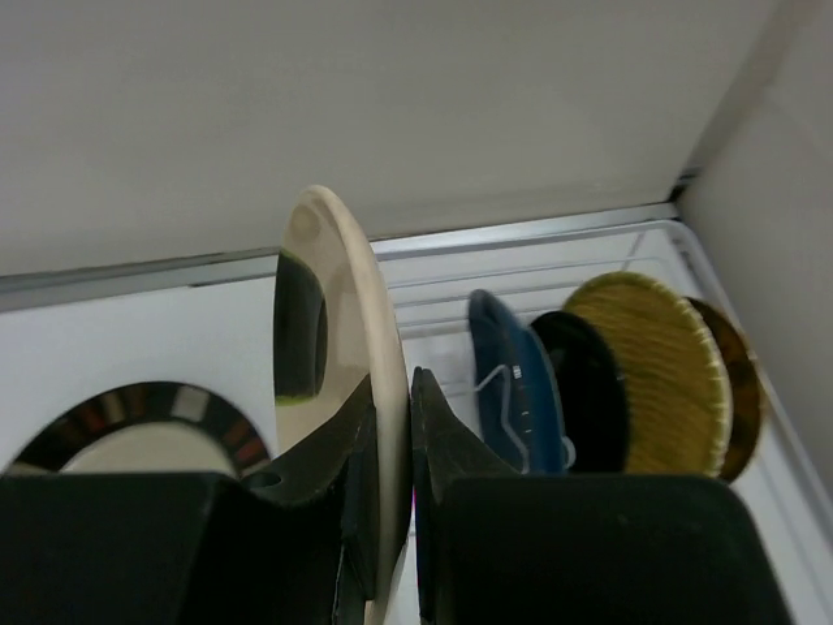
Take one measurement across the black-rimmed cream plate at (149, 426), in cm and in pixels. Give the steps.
Actual size ≈ 16.9 cm
Opposite edges: (46, 427), (256, 430)
Apparent size = √((256 − 46)² + (430 − 427)²) = 210 px
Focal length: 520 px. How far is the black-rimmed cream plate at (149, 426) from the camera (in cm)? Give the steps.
Depth = focal length × actual size ÷ apparent size = 520 × 16.9 ÷ 210 = 41.8 cm
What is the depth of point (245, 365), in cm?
47.4
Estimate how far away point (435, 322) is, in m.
0.505
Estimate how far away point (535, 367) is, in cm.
32.7
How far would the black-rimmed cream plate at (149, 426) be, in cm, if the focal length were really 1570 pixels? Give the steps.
Depth = focal length × actual size ÷ apparent size = 1570 × 16.9 ÷ 210 = 126.3 cm
